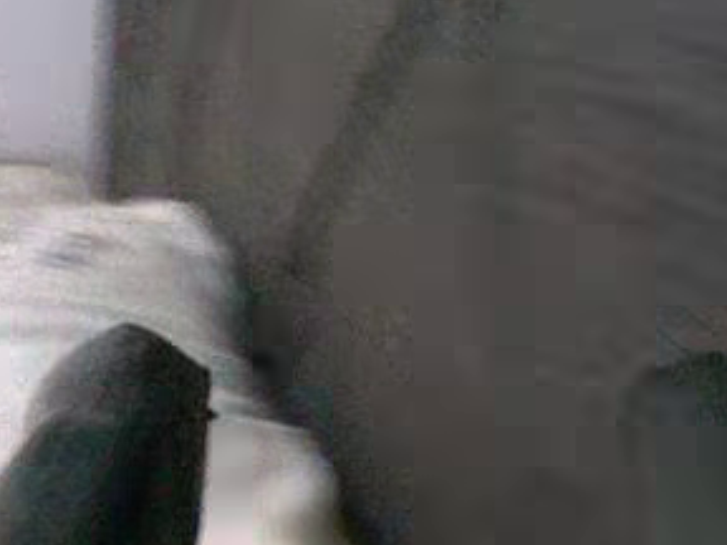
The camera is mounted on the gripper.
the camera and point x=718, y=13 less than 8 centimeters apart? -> No
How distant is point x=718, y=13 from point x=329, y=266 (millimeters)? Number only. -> 215
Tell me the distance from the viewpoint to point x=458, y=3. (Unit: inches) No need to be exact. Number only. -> 12
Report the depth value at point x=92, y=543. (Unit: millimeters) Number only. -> 65
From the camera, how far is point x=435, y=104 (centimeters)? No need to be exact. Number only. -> 31
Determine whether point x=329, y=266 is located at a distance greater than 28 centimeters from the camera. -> Yes
